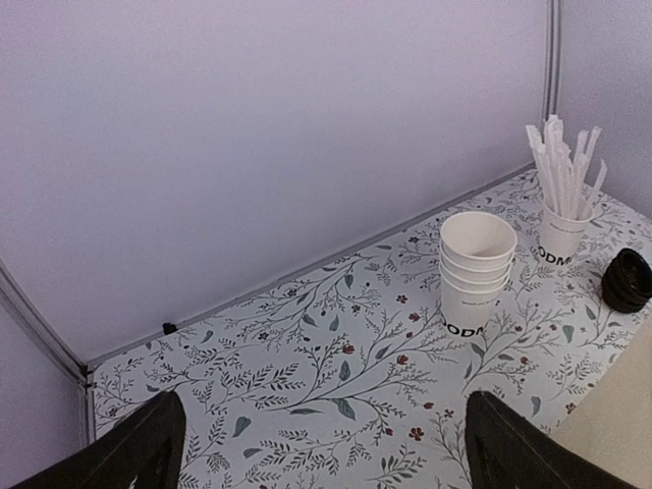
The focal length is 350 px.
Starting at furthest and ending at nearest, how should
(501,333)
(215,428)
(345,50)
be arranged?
1. (345,50)
2. (501,333)
3. (215,428)

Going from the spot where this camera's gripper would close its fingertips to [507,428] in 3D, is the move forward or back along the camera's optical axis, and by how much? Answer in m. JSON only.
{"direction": "back", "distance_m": 0.025}

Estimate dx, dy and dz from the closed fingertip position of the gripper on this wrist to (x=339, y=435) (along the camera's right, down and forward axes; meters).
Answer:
(0.019, 0.172, 0.261)

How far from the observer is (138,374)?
1.490ft

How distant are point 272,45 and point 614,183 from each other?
0.834 m

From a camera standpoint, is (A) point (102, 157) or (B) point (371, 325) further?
(B) point (371, 325)

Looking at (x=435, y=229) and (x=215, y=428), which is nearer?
(x=215, y=428)

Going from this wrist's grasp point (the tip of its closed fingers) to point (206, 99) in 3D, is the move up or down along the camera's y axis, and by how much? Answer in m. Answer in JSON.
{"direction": "up", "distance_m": 0.235}

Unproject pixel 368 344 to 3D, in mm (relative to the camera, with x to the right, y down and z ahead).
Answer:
(61, 142, 454)

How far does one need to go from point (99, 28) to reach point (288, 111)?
0.932 feet

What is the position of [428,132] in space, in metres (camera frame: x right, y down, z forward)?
(0.196, -0.199, 0.605)

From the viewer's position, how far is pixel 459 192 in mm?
729

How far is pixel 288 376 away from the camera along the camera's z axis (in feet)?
1.414

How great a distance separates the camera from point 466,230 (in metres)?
0.391

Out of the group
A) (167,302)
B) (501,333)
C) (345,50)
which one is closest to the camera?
(501,333)

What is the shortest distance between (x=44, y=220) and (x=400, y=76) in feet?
1.920

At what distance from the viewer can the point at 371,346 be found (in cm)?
44.9

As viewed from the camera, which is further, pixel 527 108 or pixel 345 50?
pixel 527 108

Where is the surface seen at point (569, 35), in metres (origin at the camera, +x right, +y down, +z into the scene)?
(0.595, -0.493, 0.588)

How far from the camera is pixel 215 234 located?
0.512 m

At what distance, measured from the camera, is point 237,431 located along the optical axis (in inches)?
14.67

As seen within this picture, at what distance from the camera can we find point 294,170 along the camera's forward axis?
52.2 cm

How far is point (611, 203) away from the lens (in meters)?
0.603

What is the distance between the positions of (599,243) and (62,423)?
972 mm

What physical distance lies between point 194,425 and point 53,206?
0.346 meters

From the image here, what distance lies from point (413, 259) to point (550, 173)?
266 millimetres

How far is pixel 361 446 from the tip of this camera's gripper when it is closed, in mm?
308
